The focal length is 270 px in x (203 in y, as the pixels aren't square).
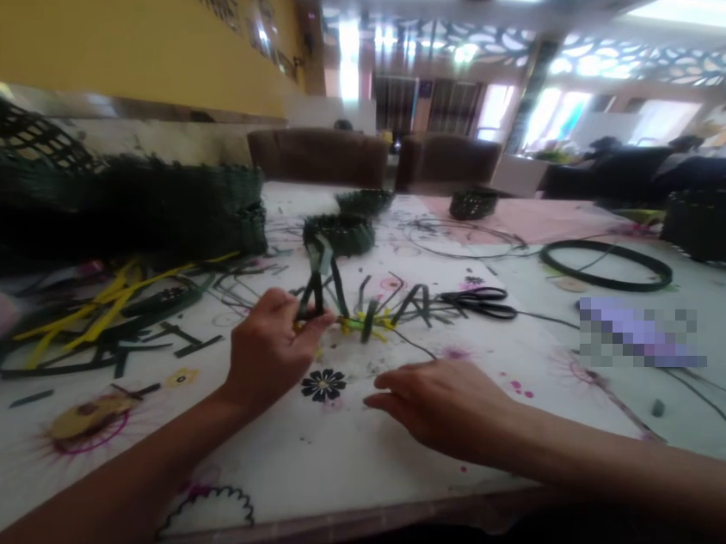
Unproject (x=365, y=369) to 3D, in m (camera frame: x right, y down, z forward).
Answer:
(0.003, 0.162, 0.329)

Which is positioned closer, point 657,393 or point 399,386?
point 399,386

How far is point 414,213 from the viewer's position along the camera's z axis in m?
0.92

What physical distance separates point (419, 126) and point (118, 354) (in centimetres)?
560.7

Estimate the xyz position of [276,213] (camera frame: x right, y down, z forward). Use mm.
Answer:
(-268, -241, 883)

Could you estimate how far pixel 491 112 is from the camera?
505.9cm

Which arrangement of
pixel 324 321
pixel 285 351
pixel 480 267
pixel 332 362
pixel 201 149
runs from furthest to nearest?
pixel 201 149 > pixel 480 267 > pixel 332 362 > pixel 324 321 > pixel 285 351

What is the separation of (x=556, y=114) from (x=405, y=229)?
6.46 m

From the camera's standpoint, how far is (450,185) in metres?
1.68

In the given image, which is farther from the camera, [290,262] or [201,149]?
[201,149]

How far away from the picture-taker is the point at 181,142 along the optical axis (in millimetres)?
1094

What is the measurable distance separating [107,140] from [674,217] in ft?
5.36

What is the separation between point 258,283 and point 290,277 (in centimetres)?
6.0

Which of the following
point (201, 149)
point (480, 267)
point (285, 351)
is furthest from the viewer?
point (201, 149)

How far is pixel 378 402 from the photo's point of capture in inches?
8.36

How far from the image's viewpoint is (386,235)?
73.7cm

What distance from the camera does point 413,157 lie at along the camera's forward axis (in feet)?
5.32

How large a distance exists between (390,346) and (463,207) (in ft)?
2.43

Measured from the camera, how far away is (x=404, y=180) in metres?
1.71

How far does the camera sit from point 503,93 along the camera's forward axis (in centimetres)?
452.9

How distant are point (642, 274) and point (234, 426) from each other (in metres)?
0.84

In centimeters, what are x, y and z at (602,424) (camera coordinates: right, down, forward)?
(25.2, 21.4, 25.2)

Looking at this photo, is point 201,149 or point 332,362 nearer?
point 332,362
